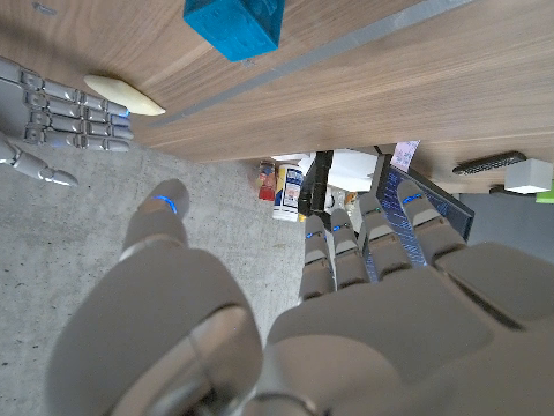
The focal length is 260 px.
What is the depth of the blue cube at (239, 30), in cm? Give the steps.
True span ≈ 6.8 cm
Opposite edges: (195, 30), (279, 30)
Apparent span = 279 − 195 = 84 px
Distance from the camera = focal length × true span / apparent span = 260 × 6.8 / 84 = 21.0 cm
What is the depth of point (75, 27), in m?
0.314
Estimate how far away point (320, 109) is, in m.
0.410
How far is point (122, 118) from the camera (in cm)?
38.4
